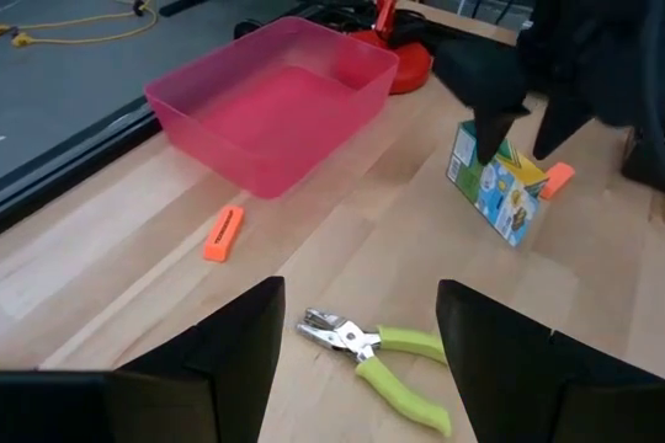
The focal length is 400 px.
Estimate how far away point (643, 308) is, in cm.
35.1
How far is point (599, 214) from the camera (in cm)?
42.3
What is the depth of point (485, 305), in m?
0.086
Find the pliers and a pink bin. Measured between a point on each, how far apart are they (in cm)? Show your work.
Pliers: pixel (323, 326), depth ≈ 31.6 cm
Pink bin: pixel (267, 102), depth ≈ 53.2 cm
Difference in the image plane ≈ 25.5 cm
Depth difference = 53.2 - 31.6 = 21.6 cm
Straight-line distance = √(difference in the image plane² + depth difference²) = √(25.5² + 21.6²) = 33.4 cm
